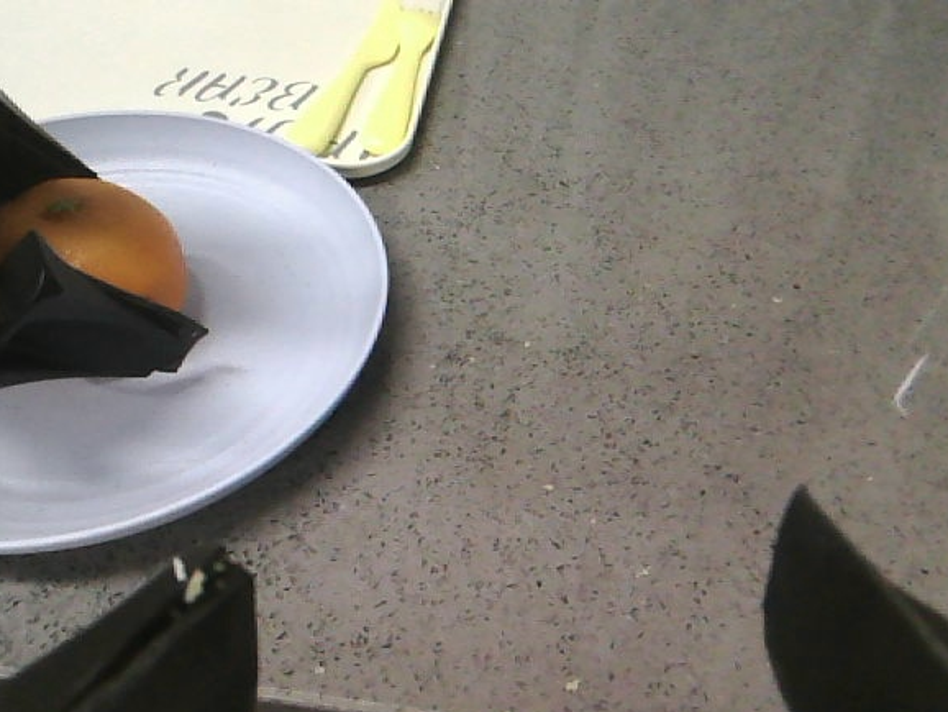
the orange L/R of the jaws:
left
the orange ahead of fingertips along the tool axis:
7 in
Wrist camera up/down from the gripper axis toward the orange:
up
